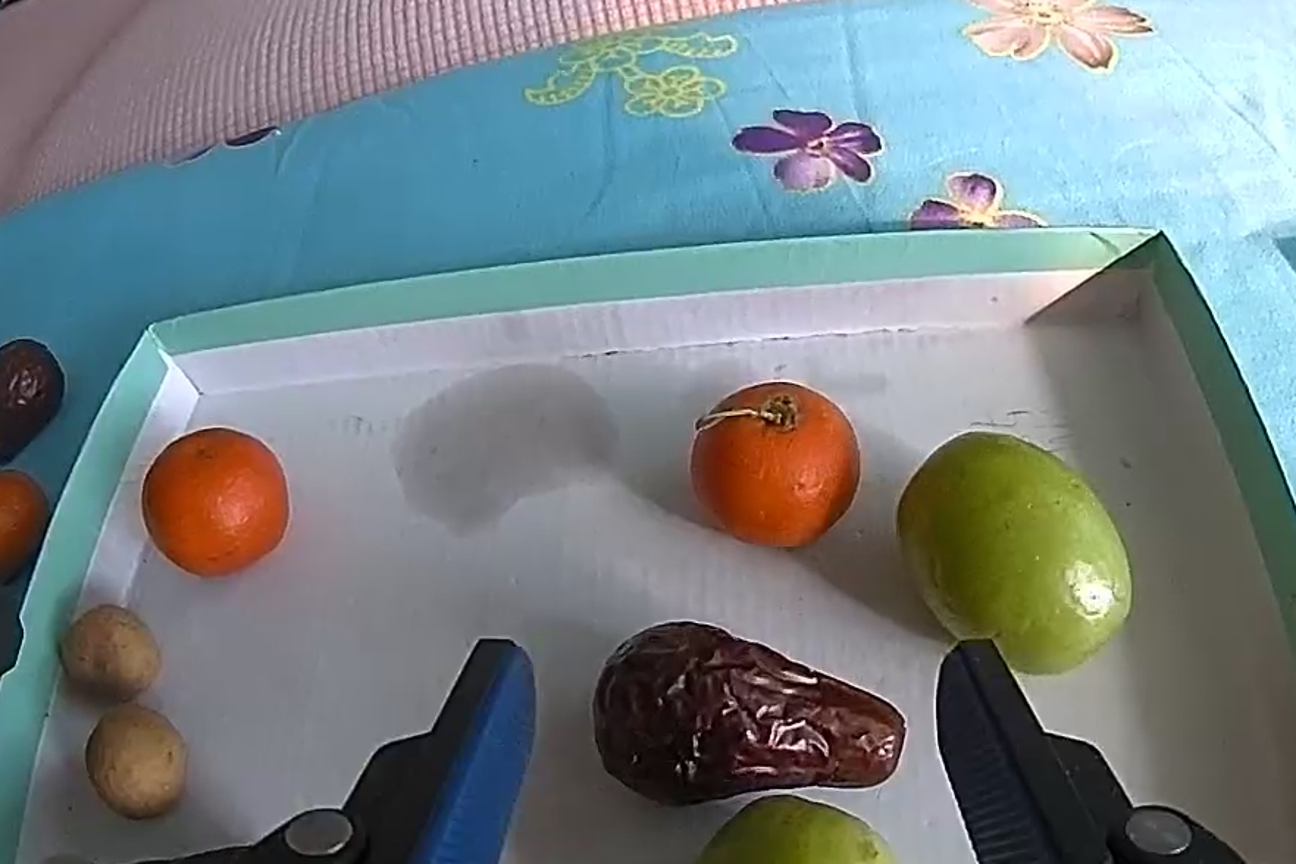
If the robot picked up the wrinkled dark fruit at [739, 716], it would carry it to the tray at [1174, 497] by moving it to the right in the frame.
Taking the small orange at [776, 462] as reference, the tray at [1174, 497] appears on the right side in the photo.
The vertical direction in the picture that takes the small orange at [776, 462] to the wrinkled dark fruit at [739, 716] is down.
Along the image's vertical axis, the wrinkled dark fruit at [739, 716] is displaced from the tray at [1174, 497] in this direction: down.
